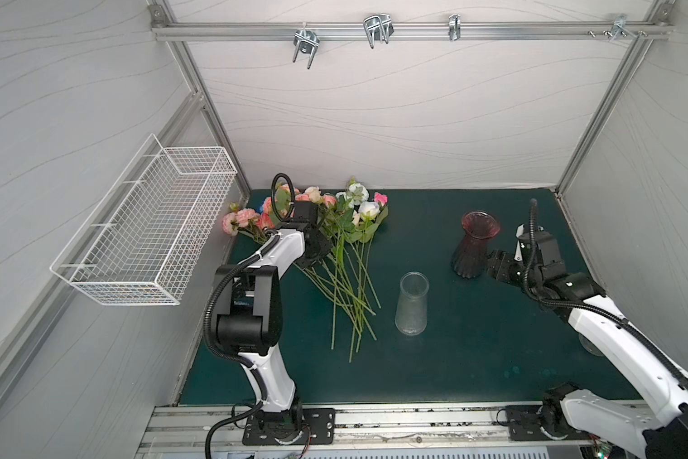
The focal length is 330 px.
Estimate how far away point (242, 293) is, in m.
0.549
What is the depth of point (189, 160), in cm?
80.0
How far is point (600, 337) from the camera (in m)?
0.509
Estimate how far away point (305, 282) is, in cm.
99.5
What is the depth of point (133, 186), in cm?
68.7
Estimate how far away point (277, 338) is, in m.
0.537
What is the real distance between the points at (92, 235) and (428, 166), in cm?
93.6
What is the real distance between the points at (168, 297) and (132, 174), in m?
0.316
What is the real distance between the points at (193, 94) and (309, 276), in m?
0.615
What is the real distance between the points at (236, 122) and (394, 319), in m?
0.784
